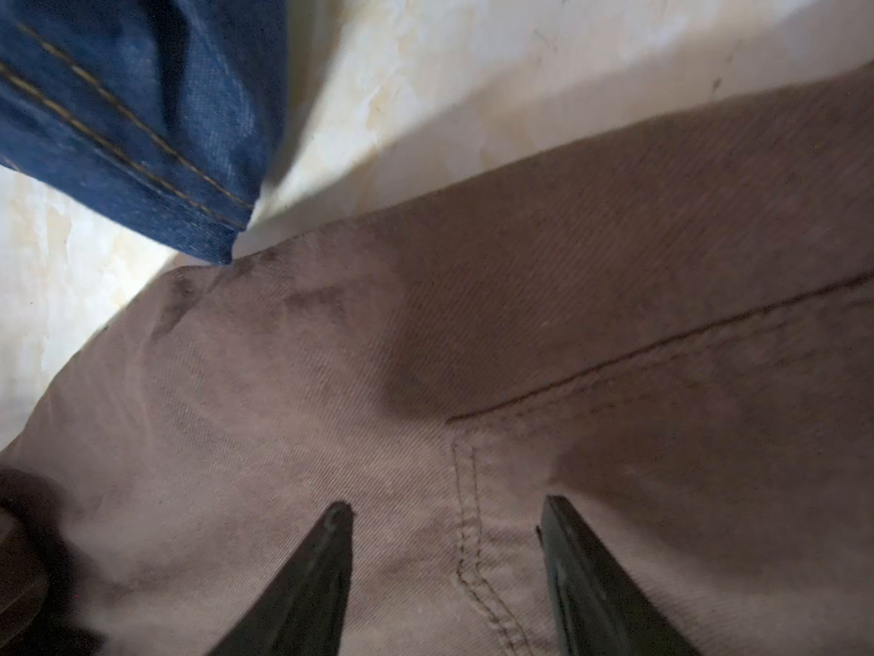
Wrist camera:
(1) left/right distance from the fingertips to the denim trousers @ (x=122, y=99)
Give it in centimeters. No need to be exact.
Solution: Maybe 7 centimeters left.
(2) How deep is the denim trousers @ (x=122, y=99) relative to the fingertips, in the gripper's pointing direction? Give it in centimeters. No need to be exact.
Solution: I'd say 2 centimeters.
